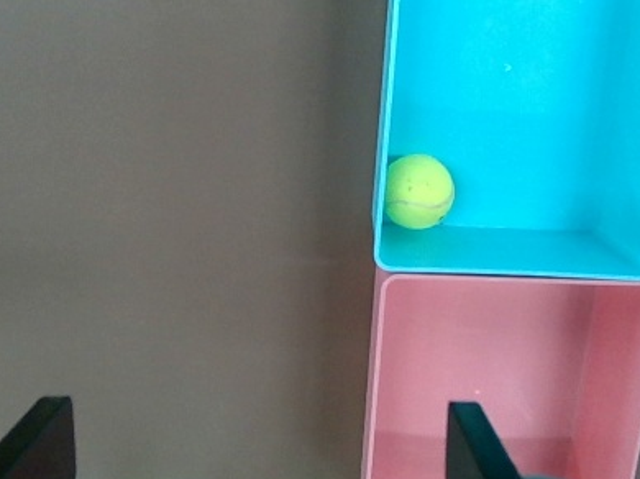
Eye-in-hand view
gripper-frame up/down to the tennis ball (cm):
1.1 up
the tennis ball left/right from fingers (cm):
10.9 to the right
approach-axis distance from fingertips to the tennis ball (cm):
37.8
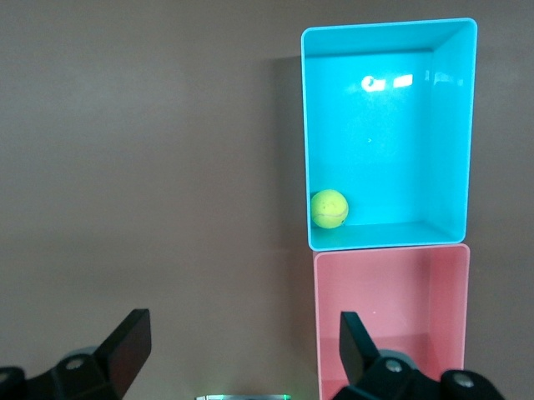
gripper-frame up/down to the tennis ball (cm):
1.4 up
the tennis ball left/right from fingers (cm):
11.2 to the right
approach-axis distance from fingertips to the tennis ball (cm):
36.4
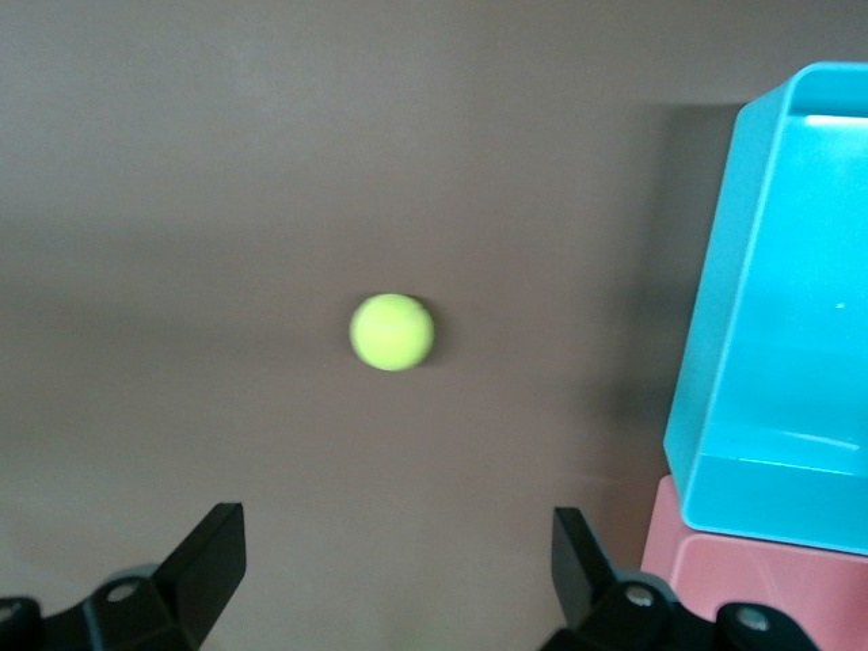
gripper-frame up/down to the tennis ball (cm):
2.9 up
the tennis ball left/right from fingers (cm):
2.6 to the left
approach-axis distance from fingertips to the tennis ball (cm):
28.3
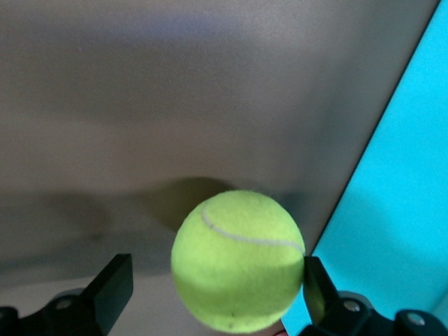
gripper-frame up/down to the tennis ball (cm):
2.3 up
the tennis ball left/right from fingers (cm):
1.0 to the right
